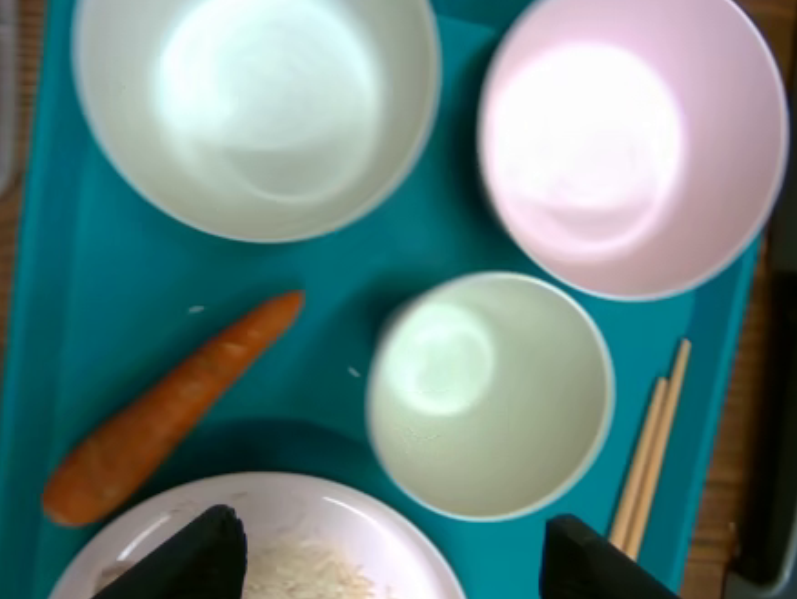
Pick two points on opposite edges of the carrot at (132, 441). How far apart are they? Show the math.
True span ≈ 12.0 cm
Edges: (53, 521), (277, 297)
Span in pixels = sqrt((277 - 53)^2 + (521 - 297)^2) = 317 px
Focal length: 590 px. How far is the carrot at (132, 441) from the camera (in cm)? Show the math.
Depth = focal length * true span / span in pixels = 590 * 12.0 / 317 = 22.3 cm
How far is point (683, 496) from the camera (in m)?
0.27
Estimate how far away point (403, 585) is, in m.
0.26
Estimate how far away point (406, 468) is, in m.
0.20
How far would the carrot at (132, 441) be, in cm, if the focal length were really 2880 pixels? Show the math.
Depth = focal length * true span / span in pixels = 2880 * 12.0 / 317 = 109.0 cm
